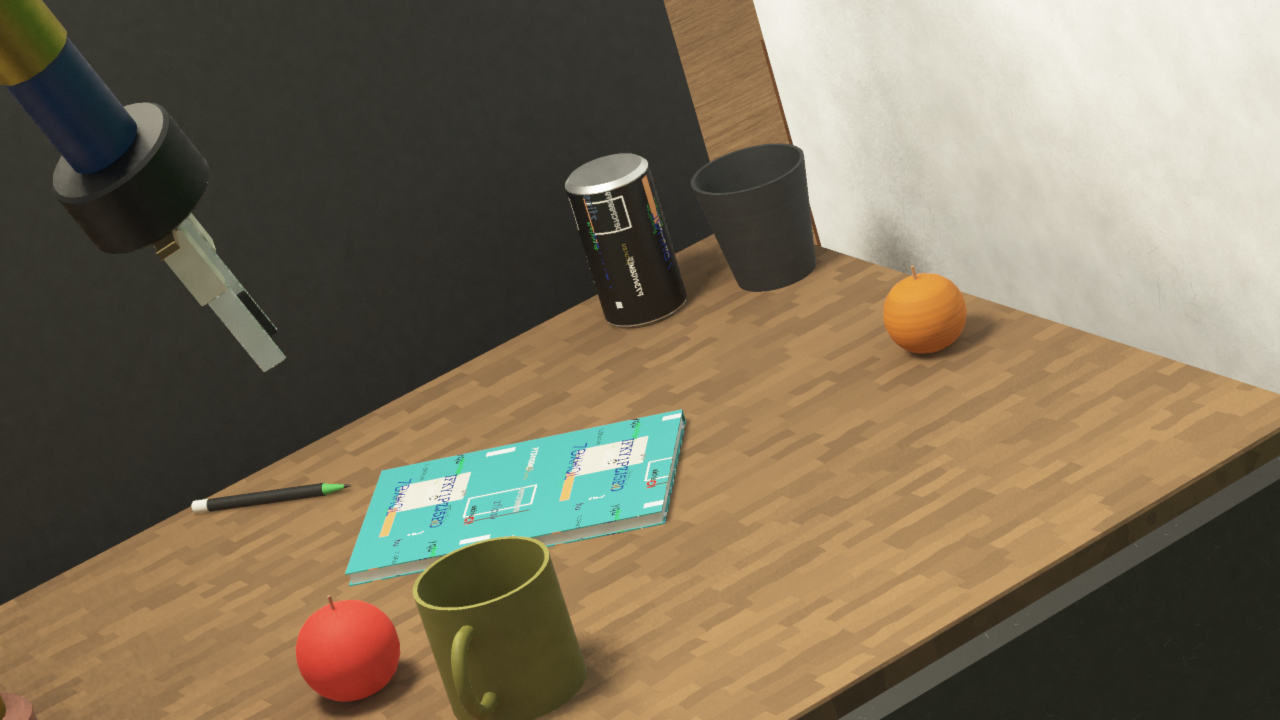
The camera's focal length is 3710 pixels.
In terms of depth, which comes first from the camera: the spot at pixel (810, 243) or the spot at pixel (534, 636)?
the spot at pixel (534, 636)

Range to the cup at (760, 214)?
roughly 282 centimeters

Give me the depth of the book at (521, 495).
roughly 262 centimeters

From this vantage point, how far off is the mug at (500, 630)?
roughly 232 centimeters

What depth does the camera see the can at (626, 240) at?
roughly 282 centimeters

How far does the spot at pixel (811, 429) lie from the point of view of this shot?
roughly 261 centimeters

